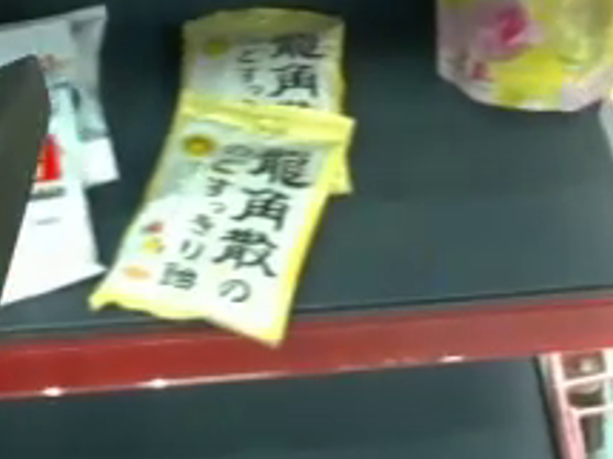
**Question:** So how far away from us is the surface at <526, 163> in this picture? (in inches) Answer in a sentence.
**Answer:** The surface at <526, 163> lies at roughly 27.5 in from the camera.

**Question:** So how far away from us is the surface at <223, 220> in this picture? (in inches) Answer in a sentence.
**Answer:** The surface at <223, 220> lies at roughly 25.6 in from the camera.

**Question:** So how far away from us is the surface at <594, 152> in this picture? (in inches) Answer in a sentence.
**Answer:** The surface at <594, 152> lies at roughly 27.6 in from the camera.

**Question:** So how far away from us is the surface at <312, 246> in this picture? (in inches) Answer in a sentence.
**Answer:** The surface at <312, 246> lies at roughly 26.2 in from the camera.

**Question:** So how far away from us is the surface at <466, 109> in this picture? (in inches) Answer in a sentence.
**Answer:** The surface at <466, 109> lies at roughly 28.8 in from the camera.

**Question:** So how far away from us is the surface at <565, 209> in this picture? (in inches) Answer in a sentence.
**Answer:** The surface at <565, 209> lies at roughly 26.6 in from the camera.

